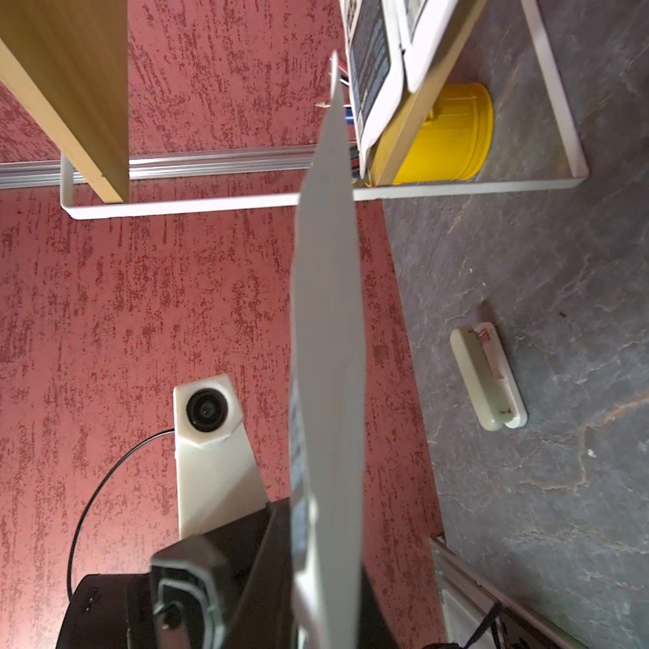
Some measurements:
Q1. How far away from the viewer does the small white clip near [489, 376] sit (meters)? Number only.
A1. 0.372

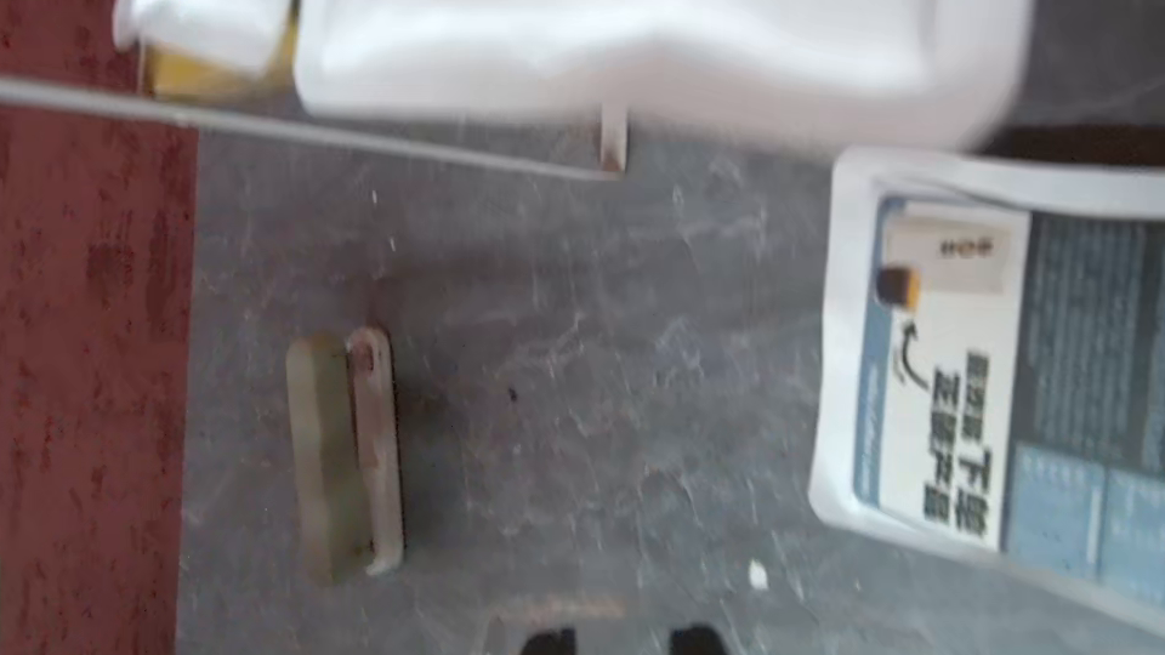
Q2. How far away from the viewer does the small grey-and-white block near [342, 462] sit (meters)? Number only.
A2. 0.373

